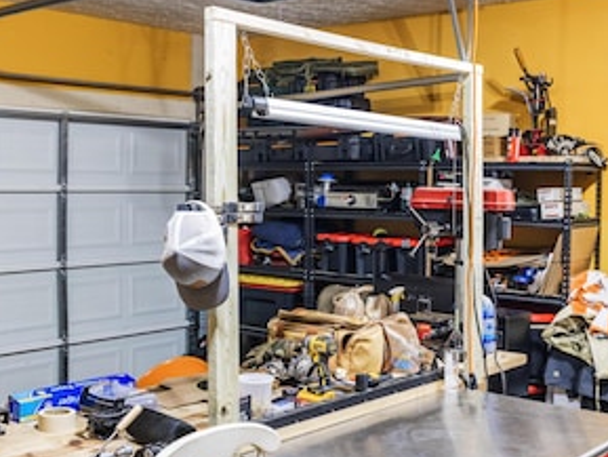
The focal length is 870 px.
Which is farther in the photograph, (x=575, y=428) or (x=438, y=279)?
(x=438, y=279)

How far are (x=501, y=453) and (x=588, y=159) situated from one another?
8.95ft

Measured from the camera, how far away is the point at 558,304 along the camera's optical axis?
473cm

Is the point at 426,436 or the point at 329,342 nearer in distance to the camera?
the point at 426,436

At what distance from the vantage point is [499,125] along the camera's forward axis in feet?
16.3

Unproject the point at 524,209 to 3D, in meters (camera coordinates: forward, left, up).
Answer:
(4.79, -1.18, 0.10)

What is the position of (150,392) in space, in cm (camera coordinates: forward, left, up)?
(288, 51, -55)

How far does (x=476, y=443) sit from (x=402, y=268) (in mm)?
2631

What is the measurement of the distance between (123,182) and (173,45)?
1.16m

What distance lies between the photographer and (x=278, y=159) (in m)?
5.84

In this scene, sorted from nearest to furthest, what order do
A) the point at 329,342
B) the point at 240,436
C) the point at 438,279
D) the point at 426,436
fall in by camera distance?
1. the point at 240,436
2. the point at 426,436
3. the point at 329,342
4. the point at 438,279

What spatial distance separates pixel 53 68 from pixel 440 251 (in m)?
2.74

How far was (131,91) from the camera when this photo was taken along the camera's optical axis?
6119mm

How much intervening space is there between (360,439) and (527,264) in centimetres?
256

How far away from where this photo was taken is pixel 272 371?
3.05 m

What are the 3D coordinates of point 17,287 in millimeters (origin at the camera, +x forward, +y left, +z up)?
(5400, 1804, -371)

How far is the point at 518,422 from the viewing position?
2795 millimetres

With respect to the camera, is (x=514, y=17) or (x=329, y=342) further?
(x=514, y=17)

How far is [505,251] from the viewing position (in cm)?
508

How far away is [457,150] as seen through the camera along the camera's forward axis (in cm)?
418

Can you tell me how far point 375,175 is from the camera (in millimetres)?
5922

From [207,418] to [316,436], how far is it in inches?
13.0

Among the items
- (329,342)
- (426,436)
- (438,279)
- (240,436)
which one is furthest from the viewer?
(438,279)
